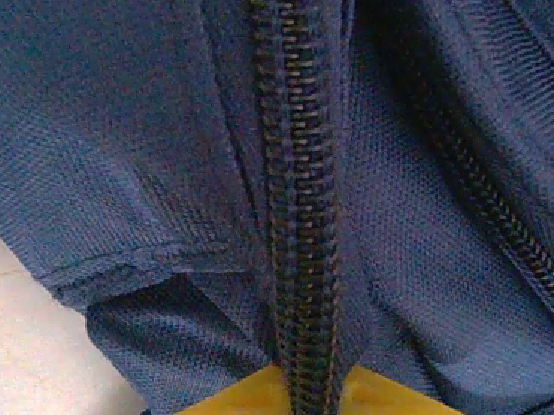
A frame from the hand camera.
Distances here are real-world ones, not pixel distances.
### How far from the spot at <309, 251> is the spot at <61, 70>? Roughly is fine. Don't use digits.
Four centimetres

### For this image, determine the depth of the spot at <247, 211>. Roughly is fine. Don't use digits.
Eight centimetres

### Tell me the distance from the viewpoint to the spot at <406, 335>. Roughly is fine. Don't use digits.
Twelve centimetres

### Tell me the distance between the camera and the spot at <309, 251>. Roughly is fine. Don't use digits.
Seven centimetres

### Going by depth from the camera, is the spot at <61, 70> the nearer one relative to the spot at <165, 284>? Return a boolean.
True

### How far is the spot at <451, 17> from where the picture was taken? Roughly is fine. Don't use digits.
Nine centimetres

